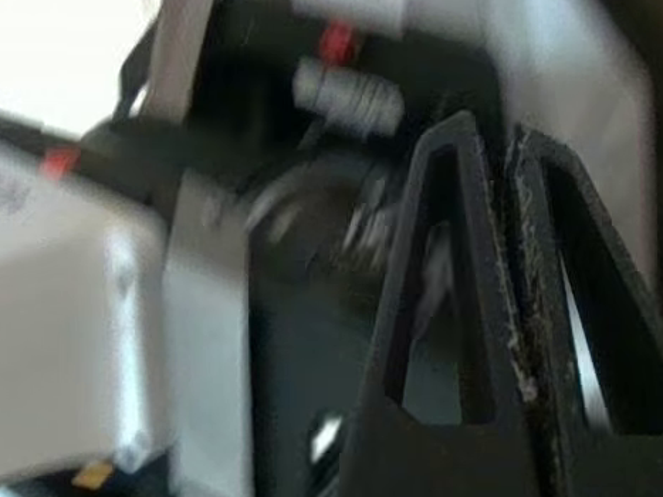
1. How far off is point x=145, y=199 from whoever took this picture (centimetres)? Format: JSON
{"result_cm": 46.1}
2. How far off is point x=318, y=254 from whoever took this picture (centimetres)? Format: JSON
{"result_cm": 41.3}
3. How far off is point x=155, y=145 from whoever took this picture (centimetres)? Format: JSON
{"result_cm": 54.8}
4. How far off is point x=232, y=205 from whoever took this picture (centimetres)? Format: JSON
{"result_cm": 45.9}
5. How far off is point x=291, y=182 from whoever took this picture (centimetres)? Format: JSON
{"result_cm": 52.3}
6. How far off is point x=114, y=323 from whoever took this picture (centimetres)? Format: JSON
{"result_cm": 45.5}
